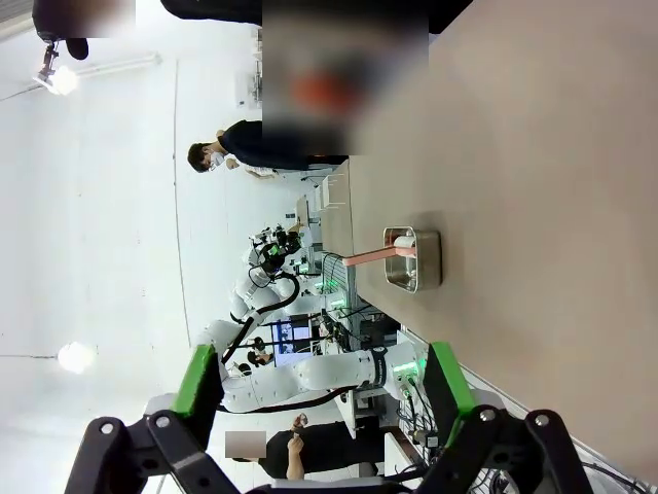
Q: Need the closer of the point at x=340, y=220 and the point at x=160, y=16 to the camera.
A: the point at x=340, y=220
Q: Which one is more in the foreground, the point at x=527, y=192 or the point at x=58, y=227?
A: the point at x=527, y=192
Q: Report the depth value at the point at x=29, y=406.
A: about 3.51 m
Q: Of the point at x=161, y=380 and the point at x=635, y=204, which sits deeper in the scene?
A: the point at x=161, y=380
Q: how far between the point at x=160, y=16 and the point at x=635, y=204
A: about 4.84 m
